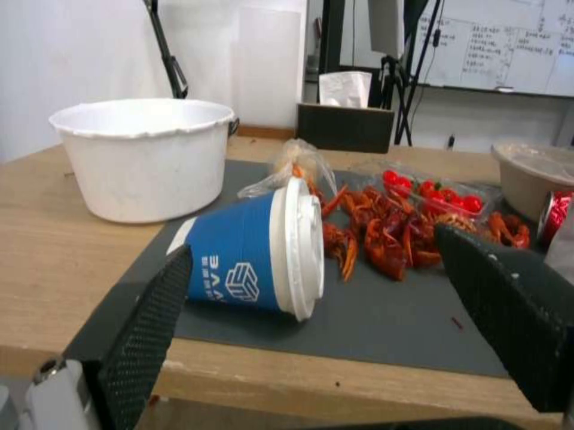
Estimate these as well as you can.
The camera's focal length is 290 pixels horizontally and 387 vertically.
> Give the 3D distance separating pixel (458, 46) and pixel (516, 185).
225.8 cm
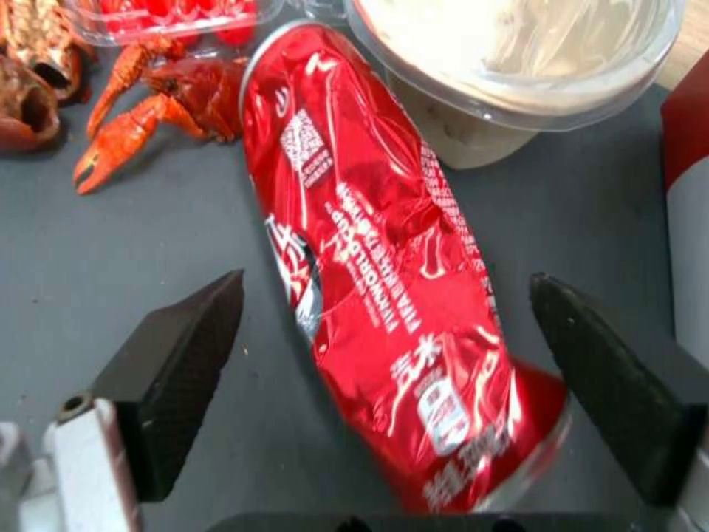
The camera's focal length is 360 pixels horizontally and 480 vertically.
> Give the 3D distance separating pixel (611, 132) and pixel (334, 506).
24.2 cm
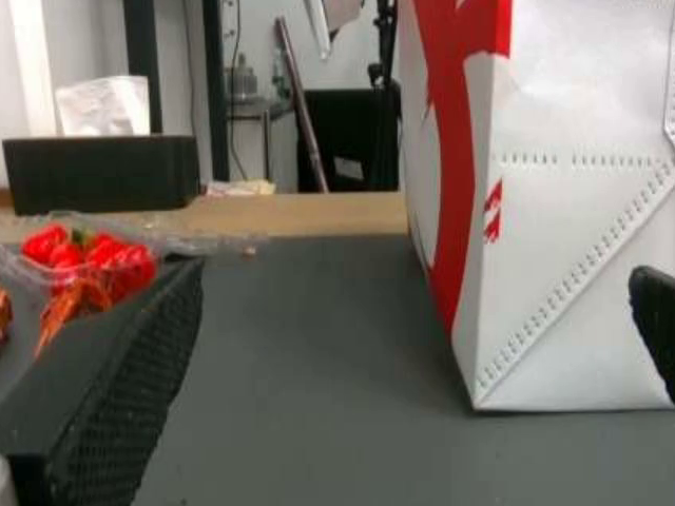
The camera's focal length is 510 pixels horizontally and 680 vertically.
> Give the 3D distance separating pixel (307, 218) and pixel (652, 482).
50.8 cm
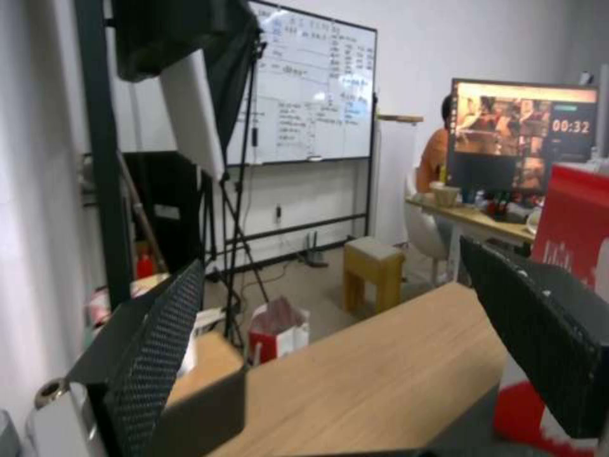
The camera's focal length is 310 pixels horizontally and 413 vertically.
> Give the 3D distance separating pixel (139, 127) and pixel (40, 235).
192.8 cm
